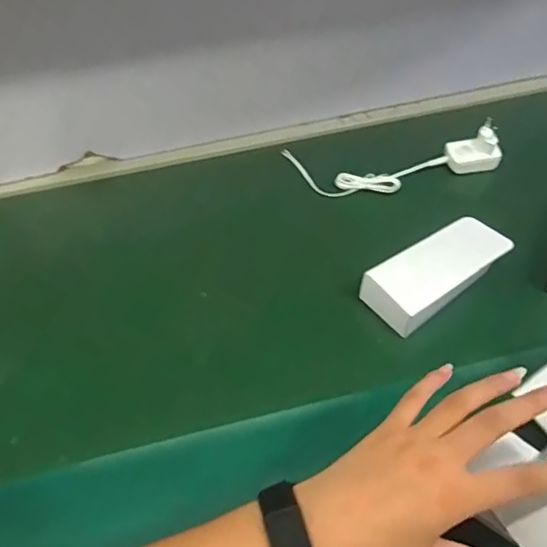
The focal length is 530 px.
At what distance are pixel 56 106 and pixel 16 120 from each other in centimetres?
5.2

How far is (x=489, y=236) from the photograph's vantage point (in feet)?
1.784

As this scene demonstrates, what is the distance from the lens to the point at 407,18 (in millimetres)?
771

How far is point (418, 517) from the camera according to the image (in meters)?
0.287

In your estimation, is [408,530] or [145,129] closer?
[408,530]

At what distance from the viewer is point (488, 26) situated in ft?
2.601

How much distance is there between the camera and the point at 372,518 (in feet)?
0.950

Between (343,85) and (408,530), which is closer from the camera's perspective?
(408,530)

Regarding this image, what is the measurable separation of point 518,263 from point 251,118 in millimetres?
433

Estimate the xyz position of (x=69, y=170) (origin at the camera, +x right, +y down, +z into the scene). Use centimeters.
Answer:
(-27.7, -14.0, 72.2)

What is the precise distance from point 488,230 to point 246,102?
1.357 ft

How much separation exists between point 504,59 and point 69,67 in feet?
2.075

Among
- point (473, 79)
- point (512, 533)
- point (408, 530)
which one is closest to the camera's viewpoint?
point (408, 530)

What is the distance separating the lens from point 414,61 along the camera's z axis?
791 millimetres

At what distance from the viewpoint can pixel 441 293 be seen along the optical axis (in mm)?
505

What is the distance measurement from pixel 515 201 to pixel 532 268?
0.115 m

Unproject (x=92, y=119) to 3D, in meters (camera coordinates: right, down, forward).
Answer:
(-0.251, -0.214, 0.736)

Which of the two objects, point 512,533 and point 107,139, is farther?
point 107,139

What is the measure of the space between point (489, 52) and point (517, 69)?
0.054 meters

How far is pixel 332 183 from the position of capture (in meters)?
0.665

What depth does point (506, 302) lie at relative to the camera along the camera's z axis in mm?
565

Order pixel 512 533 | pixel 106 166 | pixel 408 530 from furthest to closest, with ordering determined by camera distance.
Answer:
1. pixel 106 166
2. pixel 512 533
3. pixel 408 530

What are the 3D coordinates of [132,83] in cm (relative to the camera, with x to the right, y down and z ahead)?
(-19.2, -26.0, 72.6)
